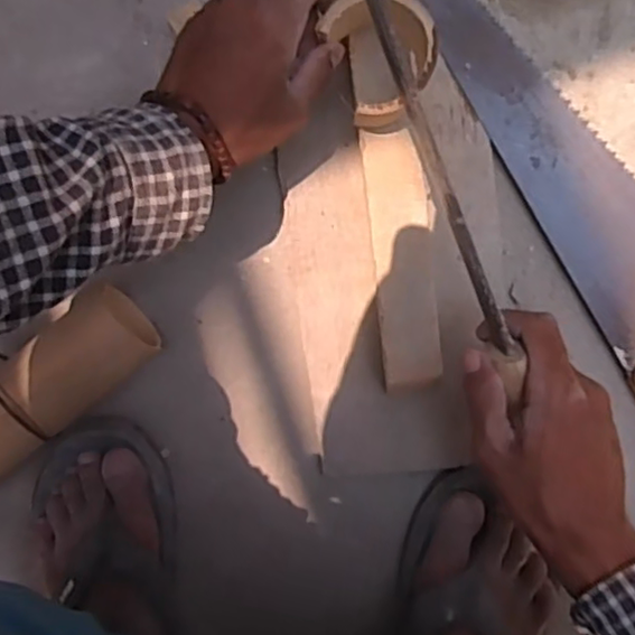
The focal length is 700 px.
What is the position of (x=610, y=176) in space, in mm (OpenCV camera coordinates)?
(205, -100, 506)

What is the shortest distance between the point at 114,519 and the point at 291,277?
232 mm

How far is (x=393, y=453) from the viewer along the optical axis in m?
0.53

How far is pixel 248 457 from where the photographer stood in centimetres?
55.5

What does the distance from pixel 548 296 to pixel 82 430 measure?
36.7 centimetres

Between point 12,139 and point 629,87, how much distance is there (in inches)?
16.87

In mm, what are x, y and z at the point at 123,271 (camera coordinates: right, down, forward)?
(-150, -36, 525)

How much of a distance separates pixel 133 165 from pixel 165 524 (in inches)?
13.26

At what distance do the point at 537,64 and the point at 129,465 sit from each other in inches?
16.65

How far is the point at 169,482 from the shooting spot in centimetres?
55.1

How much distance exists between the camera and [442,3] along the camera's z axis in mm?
493

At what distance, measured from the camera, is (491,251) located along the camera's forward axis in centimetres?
51.8

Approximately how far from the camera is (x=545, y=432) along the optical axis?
1.291 feet

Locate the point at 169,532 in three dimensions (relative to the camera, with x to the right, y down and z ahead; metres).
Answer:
(-0.119, 0.171, 0.553)

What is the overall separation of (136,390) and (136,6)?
29.4 cm

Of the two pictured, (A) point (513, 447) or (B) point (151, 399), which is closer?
(A) point (513, 447)

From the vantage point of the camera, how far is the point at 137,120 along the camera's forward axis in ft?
1.09

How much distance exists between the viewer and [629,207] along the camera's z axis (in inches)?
19.99

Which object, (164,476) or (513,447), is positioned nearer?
(513,447)

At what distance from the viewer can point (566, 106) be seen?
0.51 meters
